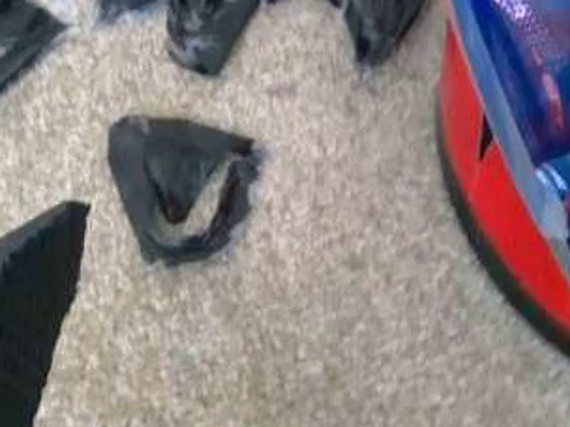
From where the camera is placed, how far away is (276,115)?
279 mm

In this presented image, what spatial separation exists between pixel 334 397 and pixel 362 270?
4.3cm

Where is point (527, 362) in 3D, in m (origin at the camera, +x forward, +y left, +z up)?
(0.226, -0.090, -0.041)

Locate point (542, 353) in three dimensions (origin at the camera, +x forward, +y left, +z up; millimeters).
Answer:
(227, -96, -39)

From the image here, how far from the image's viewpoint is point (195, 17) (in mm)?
301

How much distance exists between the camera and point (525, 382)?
0.22 m

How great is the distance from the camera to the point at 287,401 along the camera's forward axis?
0.22 meters

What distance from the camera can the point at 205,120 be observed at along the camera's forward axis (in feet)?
0.92

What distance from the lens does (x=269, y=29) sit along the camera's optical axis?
0.30m

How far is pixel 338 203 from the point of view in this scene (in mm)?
258

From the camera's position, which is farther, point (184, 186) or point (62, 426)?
point (184, 186)

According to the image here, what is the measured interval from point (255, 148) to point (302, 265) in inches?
1.95

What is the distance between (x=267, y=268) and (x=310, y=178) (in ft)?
0.12

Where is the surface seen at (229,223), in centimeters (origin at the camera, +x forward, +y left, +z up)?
(25.6, 2.3, -0.3)

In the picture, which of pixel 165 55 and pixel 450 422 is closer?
pixel 450 422

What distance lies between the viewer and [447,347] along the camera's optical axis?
229 millimetres

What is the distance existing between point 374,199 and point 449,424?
0.251 feet

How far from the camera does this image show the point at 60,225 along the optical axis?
0.368ft

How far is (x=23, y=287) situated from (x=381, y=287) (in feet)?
0.54

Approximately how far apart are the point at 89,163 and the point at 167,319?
73mm

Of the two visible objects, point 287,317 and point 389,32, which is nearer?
point 287,317
